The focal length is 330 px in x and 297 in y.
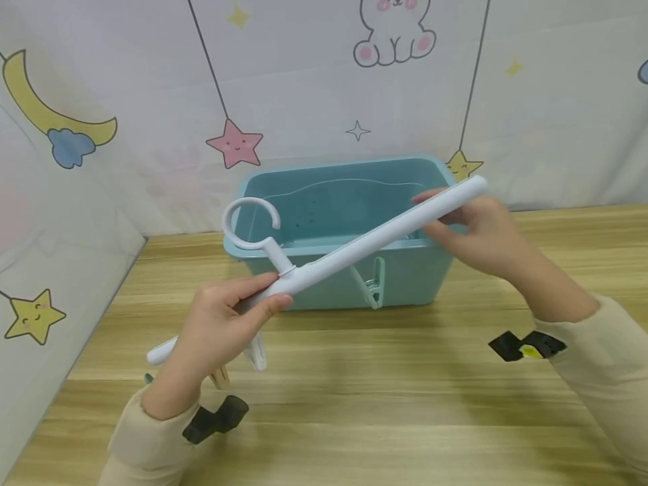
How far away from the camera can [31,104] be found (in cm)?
47.8

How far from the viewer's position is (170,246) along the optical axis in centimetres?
68.0

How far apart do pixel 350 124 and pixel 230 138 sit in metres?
0.211

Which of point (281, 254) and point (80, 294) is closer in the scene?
point (281, 254)

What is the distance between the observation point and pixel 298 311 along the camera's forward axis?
53.6 cm

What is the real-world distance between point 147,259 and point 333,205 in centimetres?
40.3

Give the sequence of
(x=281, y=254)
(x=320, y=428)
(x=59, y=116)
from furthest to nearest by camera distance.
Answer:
(x=59, y=116), (x=320, y=428), (x=281, y=254)

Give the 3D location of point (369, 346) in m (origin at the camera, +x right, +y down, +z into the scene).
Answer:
(0.065, 0.165, 0.486)

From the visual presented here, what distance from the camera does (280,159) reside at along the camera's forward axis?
0.601m

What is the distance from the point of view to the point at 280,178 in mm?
545

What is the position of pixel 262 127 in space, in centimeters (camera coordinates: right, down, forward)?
(-10.8, -22.3, 56.4)

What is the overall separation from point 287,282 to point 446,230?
0.532 ft

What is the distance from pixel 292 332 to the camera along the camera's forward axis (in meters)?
0.508

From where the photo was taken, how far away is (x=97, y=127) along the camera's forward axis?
0.531 metres

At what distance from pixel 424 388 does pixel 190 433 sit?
0.288 m

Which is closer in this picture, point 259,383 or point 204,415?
point 204,415

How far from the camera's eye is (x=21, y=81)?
460mm

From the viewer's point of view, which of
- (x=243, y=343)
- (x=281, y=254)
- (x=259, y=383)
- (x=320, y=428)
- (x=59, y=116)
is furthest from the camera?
(x=59, y=116)

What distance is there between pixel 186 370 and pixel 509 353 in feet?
1.027

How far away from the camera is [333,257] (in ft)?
0.986

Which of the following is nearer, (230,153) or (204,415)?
(204,415)

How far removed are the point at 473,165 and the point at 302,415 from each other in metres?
0.544

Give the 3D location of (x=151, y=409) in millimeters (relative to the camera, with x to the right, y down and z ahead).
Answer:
(-144, 154, 263)
